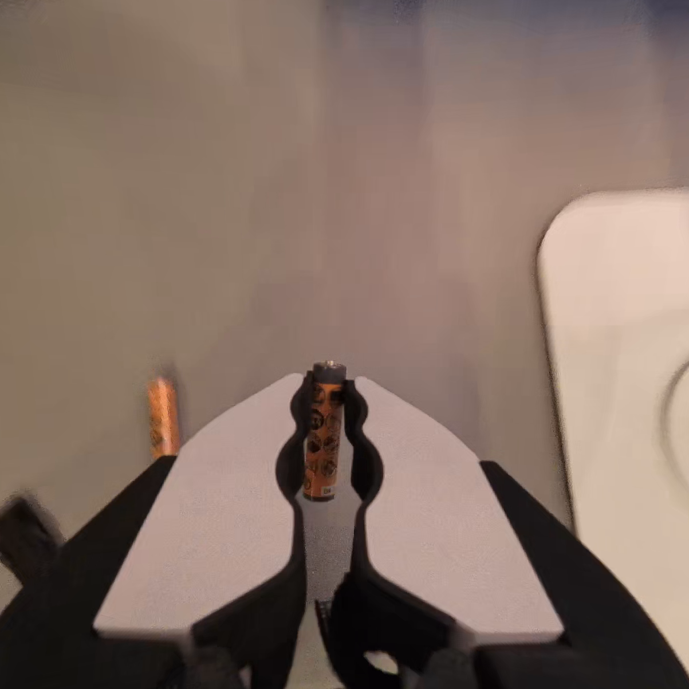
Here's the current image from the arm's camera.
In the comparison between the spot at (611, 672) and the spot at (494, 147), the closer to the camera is the spot at (611, 672).
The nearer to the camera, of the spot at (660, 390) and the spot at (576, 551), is the spot at (576, 551).
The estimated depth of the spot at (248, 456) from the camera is 92 millimeters.
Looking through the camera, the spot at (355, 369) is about 206 millimeters away.
